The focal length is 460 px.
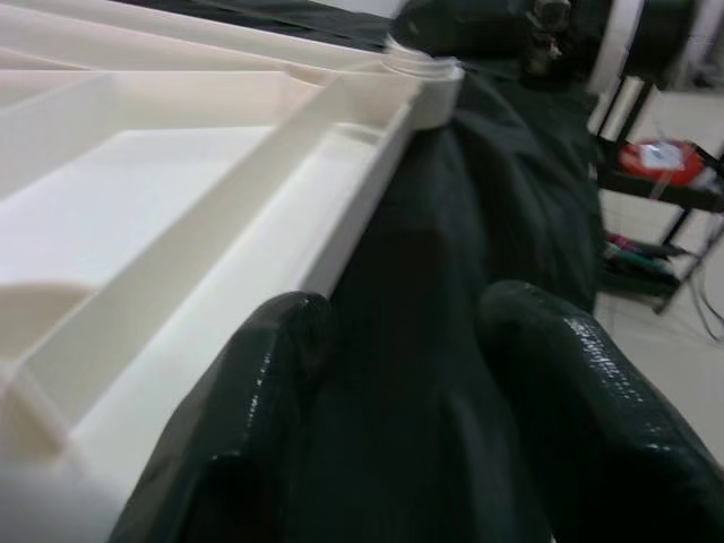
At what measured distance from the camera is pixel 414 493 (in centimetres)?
12.6

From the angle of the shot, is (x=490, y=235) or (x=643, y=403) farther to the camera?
(x=490, y=235)

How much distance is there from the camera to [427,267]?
0.206 meters

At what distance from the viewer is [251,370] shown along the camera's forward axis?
0.215 ft

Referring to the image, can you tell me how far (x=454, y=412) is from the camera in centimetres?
14.6

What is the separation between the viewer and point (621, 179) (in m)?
1.010

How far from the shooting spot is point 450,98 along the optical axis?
0.988ft

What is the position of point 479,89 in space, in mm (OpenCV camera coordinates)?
(97, -154, 390)

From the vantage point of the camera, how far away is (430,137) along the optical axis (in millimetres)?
303

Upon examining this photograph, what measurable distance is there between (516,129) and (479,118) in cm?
2.8

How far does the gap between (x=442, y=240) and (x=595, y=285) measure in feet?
0.260

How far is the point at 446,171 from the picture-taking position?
27.5cm

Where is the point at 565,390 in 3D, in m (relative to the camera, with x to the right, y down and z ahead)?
(0.029, 0.017, 0.066)

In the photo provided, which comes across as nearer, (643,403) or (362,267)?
(643,403)

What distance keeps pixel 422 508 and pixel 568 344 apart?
7.7 cm

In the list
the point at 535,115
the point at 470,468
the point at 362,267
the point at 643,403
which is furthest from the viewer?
the point at 535,115

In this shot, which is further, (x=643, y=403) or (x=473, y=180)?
(x=473, y=180)

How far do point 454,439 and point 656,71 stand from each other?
223 millimetres

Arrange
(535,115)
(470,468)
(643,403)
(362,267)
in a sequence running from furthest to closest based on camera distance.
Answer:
(535,115), (362,267), (470,468), (643,403)

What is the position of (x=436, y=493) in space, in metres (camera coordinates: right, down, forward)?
(0.020, 0.062, 0.127)

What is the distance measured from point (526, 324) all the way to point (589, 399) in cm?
2.0

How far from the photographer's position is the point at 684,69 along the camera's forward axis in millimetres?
230

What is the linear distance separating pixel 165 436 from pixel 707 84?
28.5 centimetres
